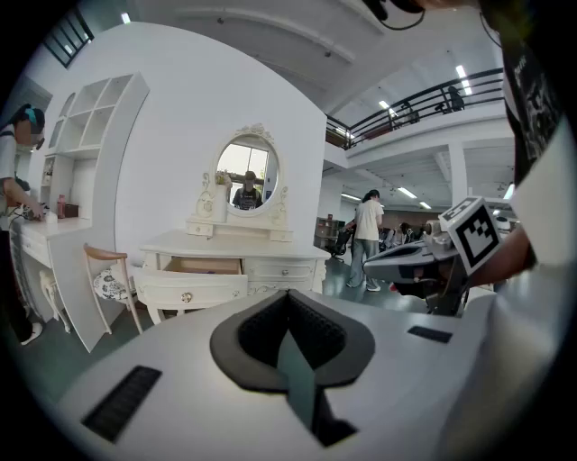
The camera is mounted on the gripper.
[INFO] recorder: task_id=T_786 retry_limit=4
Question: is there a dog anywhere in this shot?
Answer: No, none visible

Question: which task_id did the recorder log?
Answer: The recorder logged task_id T_786.

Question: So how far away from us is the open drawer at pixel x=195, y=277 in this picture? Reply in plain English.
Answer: Along the camera's viewing axis, the open drawer at pixel x=195, y=277 is 14.6 inches out.

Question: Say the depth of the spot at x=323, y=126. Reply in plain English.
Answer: The image puts the spot at x=323, y=126 at a depth of 45.3 inches.

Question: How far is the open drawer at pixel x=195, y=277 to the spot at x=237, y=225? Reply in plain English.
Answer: distance from the open drawer at pixel x=195, y=277 to the spot at x=237, y=225 is roughly 20.5 inches

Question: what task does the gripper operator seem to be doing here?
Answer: Probably opening or closing a dresser drawer

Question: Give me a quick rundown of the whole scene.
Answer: A wrist-style fisheye view looks past a dark gripper toward an ornate cream vanity against a white wall. There's a white desk with shelves and a wooden chair on the left, with a person standing at the desk. On the right, other people stand in a large open workspace with an upper railing, and a device with a black-and-white marker cube is in the foreground.

